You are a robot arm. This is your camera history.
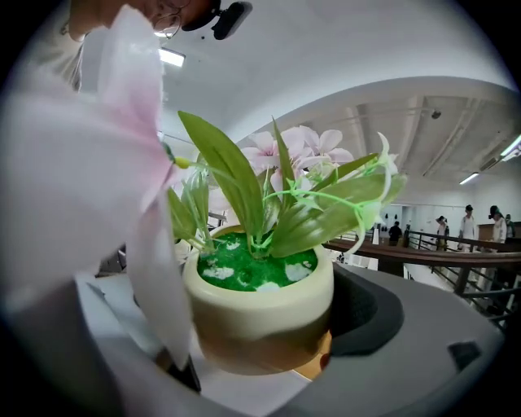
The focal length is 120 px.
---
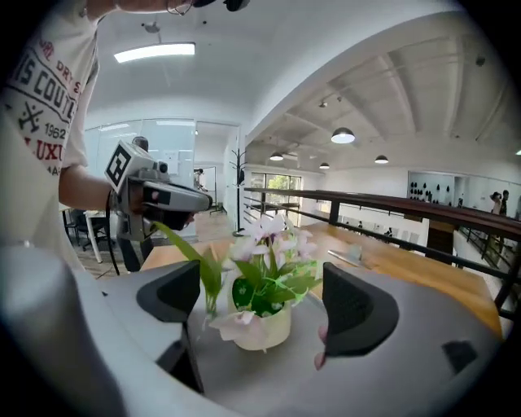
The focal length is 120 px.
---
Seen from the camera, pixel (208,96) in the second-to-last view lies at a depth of 2153 millimetres.
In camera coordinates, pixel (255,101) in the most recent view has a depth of 2050 millimetres.
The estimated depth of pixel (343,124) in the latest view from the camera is 3457 millimetres.
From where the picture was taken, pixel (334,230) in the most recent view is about 665 millimetres away.
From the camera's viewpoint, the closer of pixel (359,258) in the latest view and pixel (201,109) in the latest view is pixel (359,258) in the latest view.
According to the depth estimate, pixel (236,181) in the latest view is 2368 millimetres from the camera.
